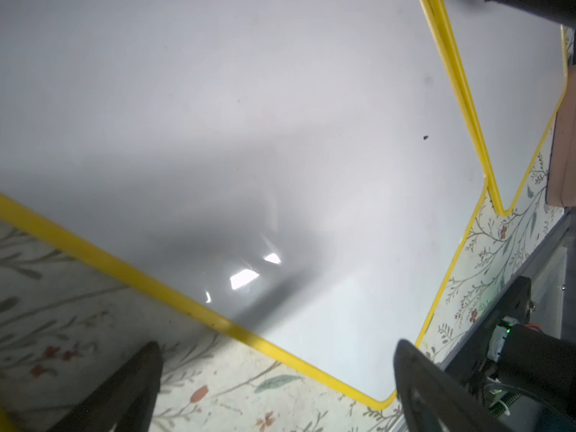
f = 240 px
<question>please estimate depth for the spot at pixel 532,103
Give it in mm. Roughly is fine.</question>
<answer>~279 mm</answer>
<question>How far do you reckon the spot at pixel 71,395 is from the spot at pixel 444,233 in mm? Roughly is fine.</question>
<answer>~246 mm</answer>
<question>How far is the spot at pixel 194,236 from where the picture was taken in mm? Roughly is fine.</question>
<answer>~97 mm</answer>
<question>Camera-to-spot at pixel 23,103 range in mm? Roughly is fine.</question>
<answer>~66 mm</answer>
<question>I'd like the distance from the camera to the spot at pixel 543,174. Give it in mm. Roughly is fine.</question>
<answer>~327 mm</answer>
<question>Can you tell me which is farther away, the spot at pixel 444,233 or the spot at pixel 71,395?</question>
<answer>The spot at pixel 444,233</answer>
